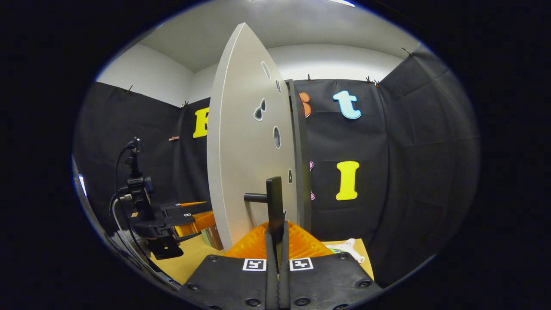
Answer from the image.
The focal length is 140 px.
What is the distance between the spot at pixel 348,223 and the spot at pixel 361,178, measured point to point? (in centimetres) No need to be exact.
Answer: About 36 cm
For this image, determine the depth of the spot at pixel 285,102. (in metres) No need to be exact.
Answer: About 0.34 m
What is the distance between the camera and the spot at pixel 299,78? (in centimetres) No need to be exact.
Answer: About 90 cm
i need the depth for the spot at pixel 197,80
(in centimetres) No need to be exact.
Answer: About 115 cm
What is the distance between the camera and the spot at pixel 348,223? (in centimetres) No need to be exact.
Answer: About 76 cm
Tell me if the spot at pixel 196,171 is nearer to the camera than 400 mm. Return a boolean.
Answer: False
